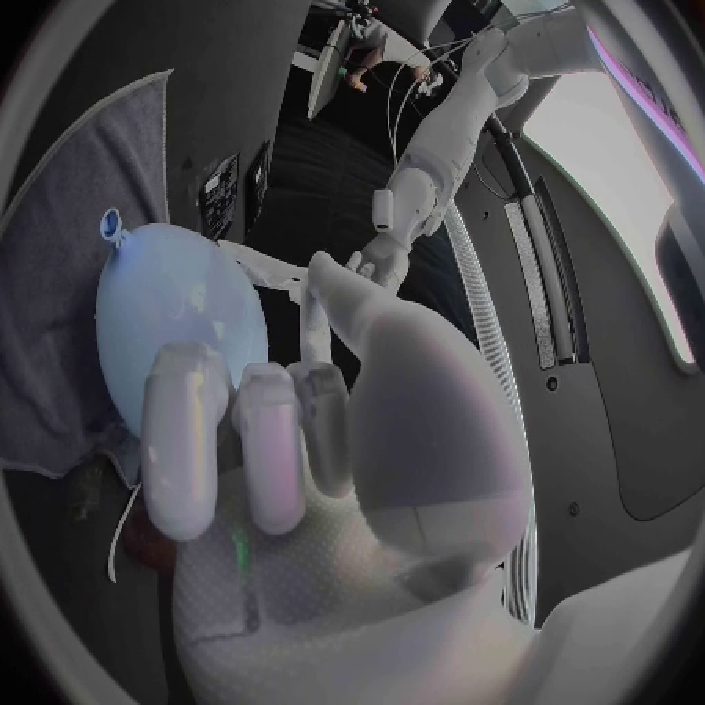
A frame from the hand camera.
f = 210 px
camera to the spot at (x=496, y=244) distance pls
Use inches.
roughly 61.3in
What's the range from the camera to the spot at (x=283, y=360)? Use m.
roughly 0.786m
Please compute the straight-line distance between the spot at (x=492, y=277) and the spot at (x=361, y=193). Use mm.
roughly 1276mm
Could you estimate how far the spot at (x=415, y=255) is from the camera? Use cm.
roughly 158.5cm
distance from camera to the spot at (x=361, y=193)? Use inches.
roughly 60.8in
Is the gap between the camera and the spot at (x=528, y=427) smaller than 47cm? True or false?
false
